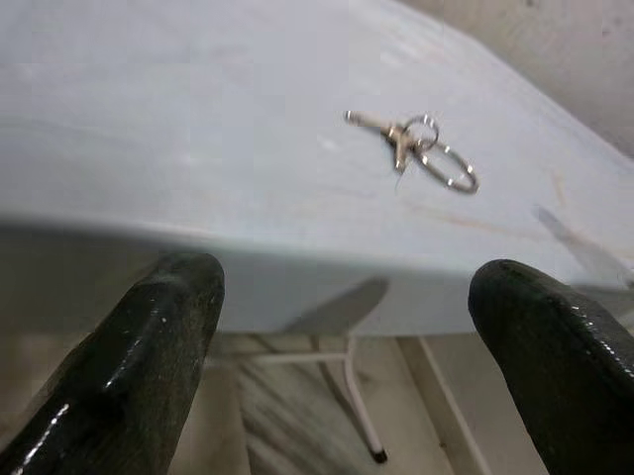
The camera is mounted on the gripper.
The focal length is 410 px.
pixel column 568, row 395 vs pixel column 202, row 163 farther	pixel column 202, row 163
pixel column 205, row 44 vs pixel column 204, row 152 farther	pixel column 205, row 44
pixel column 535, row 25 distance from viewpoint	90 cm
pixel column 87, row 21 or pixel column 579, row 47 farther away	pixel column 579, row 47
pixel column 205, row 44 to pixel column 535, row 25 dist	95 cm
